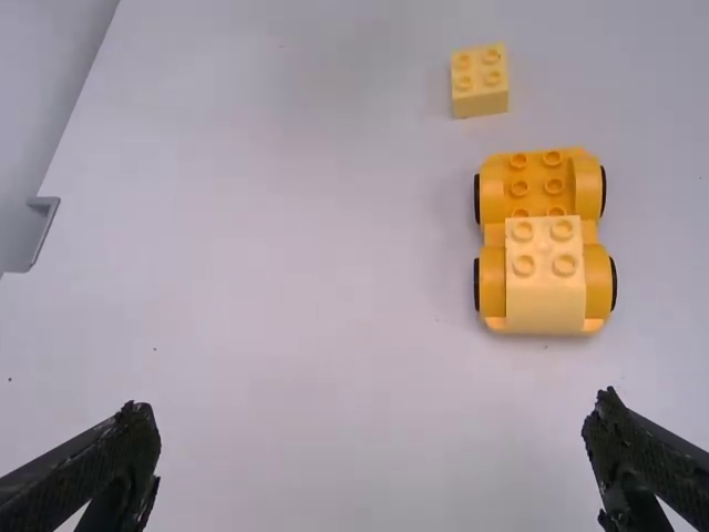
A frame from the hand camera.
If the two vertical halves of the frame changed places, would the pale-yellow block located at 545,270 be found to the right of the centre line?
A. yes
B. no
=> B. no
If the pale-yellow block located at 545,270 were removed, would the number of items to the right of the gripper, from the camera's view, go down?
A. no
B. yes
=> B. yes
